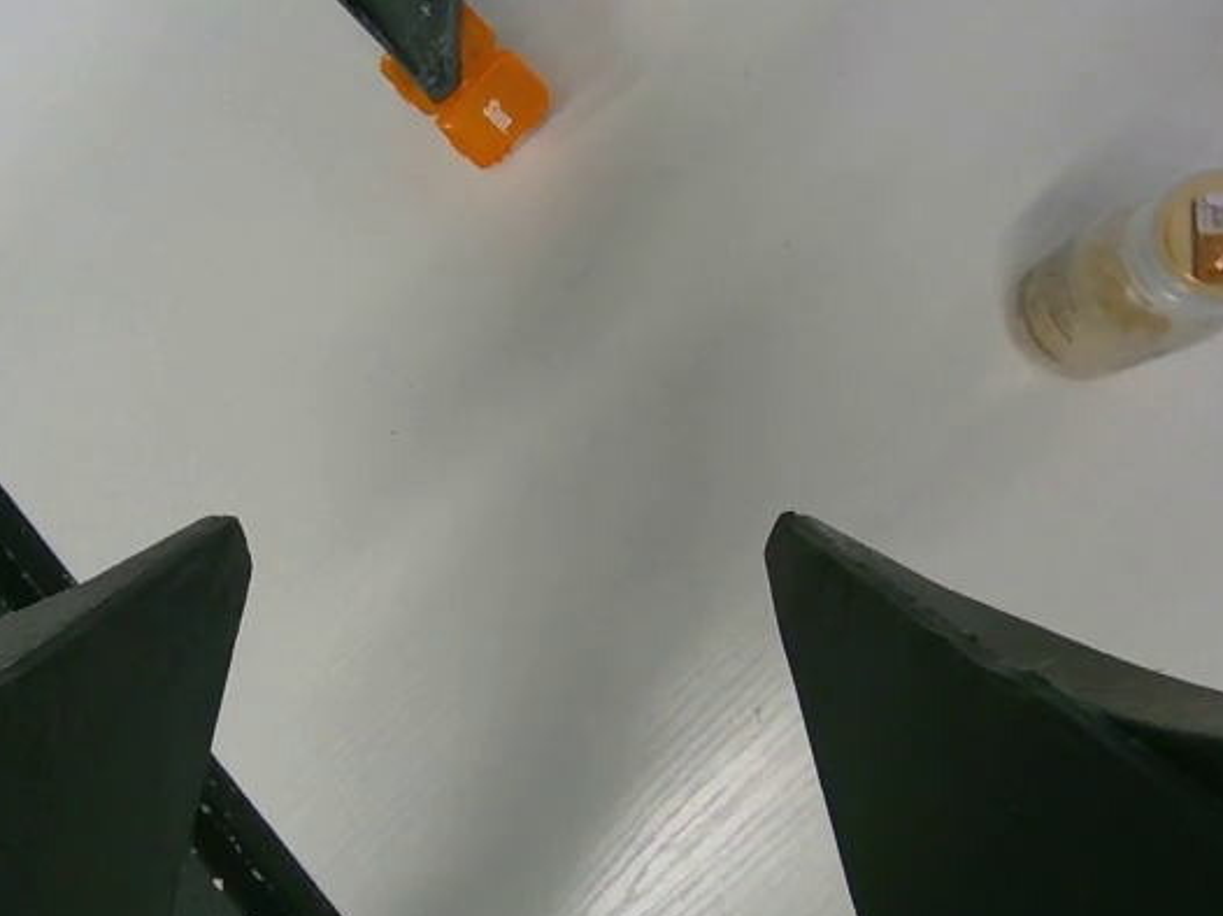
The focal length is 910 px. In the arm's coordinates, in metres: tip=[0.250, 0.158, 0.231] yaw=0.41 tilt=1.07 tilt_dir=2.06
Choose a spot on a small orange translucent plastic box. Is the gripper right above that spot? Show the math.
Small orange translucent plastic box: pixel (498, 105)
Spot straight below the gripper: (591, 569)
Gap right in the picture ≈ -0.030 m
Gap up in the picture ≈ 0.180 m
Picture right, in the arm's axes = (cos(yaw), sin(yaw)) = (cos(0.41), sin(0.41)) = (0.917, 0.399)
Picture up, in the arm's axes = (-sin(yaw), cos(yaw)) = (-0.399, 0.917)
Move = gap right · picture right + gap up · picture up = -0.030 · (0.917, 0.399) + 0.180 · (-0.399, 0.917) = (-0.099, 0.153) m
Target = tip + move = (0.250, 0.158) + (-0.099, 0.153) = (0.151, 0.311) m
Distance to move = √((-0.099)² + 0.153²) = 0.182 m
Lined up (within 0.02 m)? 0.182 ≥ 0.02, so no
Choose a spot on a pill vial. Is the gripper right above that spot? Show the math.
Pill vial: pixel (1149, 280)
Spot straight below the gripper: (591, 569)
Gap right in the picture ≈ 0.172 m
Gap up in the picture ≈ 0.079 m
Picture right, in the arm's axes = (cos(yaw), sin(yaw)) = (cos(0.41), sin(0.41)) = (0.917, 0.399)
Picture up, in the arm's axes = (-sin(yaw), cos(yaw)) = (-0.399, 0.917)
Move = gap right · picture right + gap up · picture up = 0.172 · (0.917, 0.399) + 0.079 · (-0.399, 0.917) = (0.126, 0.141) m
Target = tip + move = (0.250, 0.158) + (0.126, 0.141) = (0.376, 0.299) m
Distance to move = √(0.126² + 0.141²) = 0.189 m
Lined up (within 0.02 m)? 0.189 ≥ 0.02, so no
